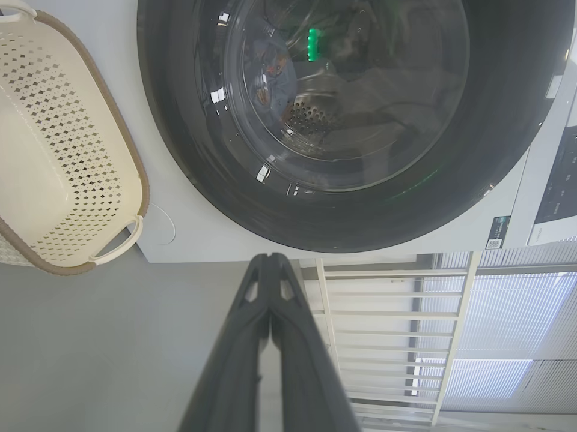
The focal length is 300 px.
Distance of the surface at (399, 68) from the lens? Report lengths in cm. roughly 37cm
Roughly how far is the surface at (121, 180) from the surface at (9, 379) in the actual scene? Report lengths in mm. roughly 307mm
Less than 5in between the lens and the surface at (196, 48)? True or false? false
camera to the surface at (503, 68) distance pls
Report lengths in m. roughly 0.32m
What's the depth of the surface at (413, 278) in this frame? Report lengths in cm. roughly 167cm
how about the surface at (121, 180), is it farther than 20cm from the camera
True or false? true
